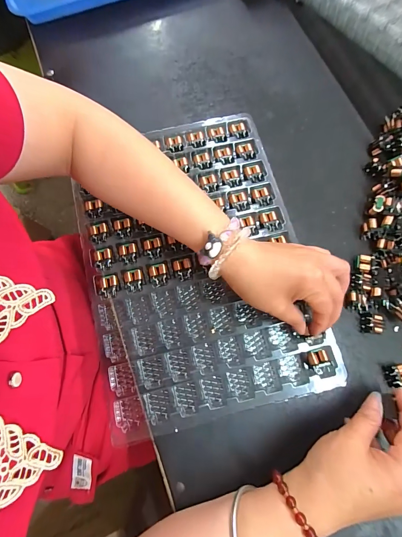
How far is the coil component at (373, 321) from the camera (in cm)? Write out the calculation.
Endpoints: (359, 323), (385, 323)
Actual size ≈ 2.8 cm
Size in the image = 385 - 359 = 26 px
Focal length ≈ 280 px
Distance from the camera = focal length × actual size / size in the image = 280 × 2.8 / 26 = 30.2 cm
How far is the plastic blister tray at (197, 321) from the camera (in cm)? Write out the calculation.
Endpoints: (146, 132), (224, 416)
Actual size ≈ 33.4 cm
Size in the image = √((224 - 146)² + (416 - 132)²) = 295 px
Distance from the camera = focal length × actual size / size in the image = 280 × 33.4 / 295 = 31.7 cm
